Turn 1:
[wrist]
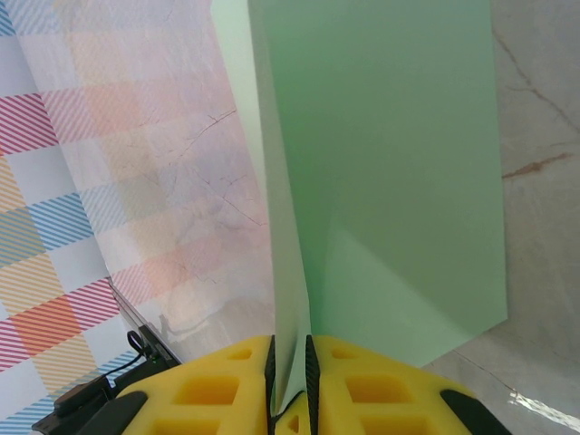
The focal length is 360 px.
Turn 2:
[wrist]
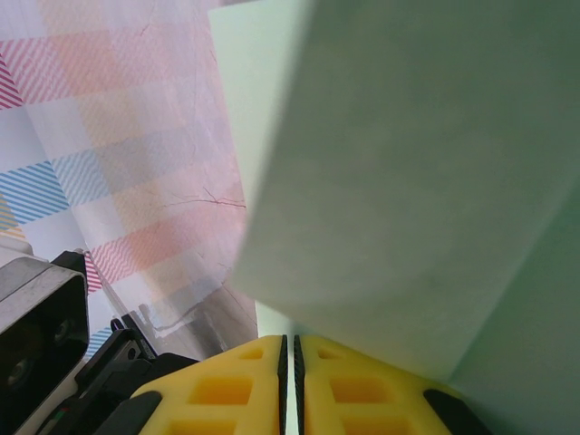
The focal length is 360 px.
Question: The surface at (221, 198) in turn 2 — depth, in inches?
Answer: 4.2 inches.

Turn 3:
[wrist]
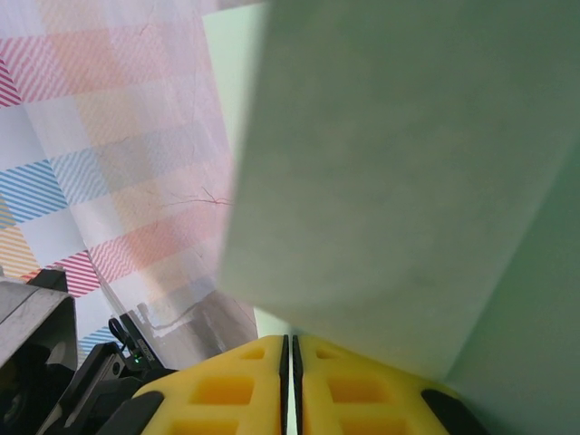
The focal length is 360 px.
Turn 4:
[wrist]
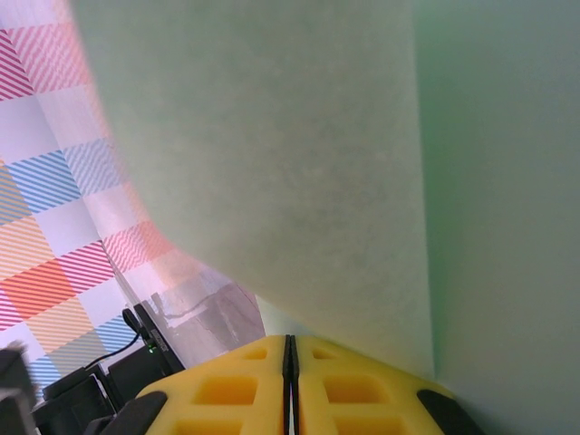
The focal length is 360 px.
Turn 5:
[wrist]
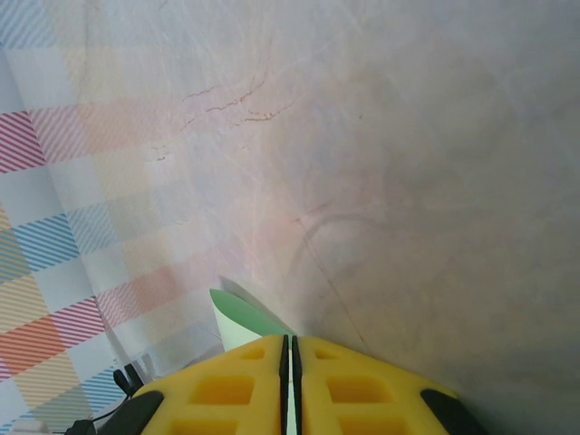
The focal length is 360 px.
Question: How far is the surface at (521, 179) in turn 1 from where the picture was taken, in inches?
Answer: 2.9 inches.

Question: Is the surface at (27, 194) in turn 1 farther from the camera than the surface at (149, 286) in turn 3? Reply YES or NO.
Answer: YES.

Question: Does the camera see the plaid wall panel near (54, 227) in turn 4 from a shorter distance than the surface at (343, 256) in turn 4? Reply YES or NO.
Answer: NO.

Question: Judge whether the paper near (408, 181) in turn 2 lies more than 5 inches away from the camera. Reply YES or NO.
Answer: NO.

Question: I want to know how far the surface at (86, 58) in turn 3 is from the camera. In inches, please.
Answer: 6.3 inches.

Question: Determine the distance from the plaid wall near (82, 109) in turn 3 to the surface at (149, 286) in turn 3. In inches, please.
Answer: 5.1 inches.

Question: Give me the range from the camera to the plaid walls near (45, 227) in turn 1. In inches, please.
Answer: 23.9 inches.

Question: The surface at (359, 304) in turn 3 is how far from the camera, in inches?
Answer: 2.8 inches.

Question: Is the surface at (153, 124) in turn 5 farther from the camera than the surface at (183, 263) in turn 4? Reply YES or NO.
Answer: NO.

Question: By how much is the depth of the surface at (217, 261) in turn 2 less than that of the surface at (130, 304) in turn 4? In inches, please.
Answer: 18.2 inches.

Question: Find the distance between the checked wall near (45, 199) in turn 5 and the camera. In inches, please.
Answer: 23.0 inches.

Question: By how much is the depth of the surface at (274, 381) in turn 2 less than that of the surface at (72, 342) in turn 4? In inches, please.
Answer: 23.7 inches.

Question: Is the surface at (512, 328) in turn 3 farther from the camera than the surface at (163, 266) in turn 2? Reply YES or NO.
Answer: NO.

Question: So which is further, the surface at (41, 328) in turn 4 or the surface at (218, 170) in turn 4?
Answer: The surface at (41, 328) in turn 4.

